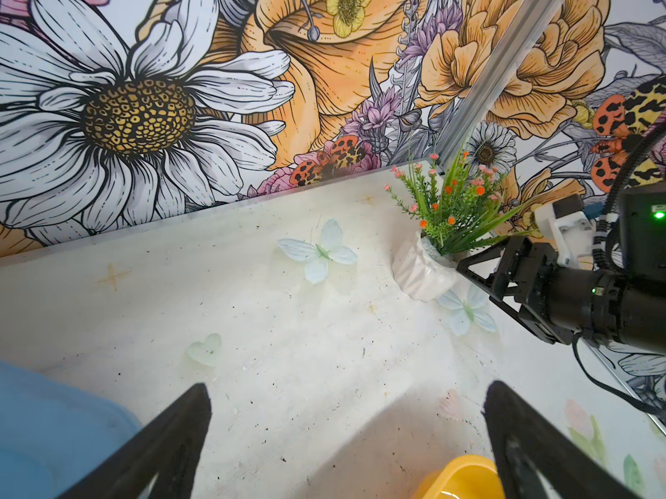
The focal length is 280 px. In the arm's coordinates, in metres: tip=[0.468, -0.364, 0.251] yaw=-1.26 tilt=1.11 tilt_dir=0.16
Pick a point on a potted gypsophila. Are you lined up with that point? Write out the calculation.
Potted gypsophila: pixel (458, 206)
Spot straight below the gripper: (284, 438)
Gap right in the picture ≈ 0.167 m
Gap up in the picture ≈ 0.217 m
Picture right, in the arm's axes = (cos(yaw), sin(yaw)) = (cos(-1.26), sin(-1.26)) = (0.306, -0.952)
Picture up, in the arm's axes = (-sin(yaw), cos(yaw)) = (0.952, 0.306)
Move = gap right × picture right + gap up × picture up = 0.167 × (0.306, -0.952) + 0.217 × (0.952, 0.306) = (0.258, -0.093) m
New position = tip + move = (0.468, -0.364) + (0.258, -0.093) = (0.726, -0.457) m
Distance to move = √(0.258² + (-0.093)²) = 0.274 m
Lined up (within 0.02 m)? 0.274 ≥ 0.02, so no
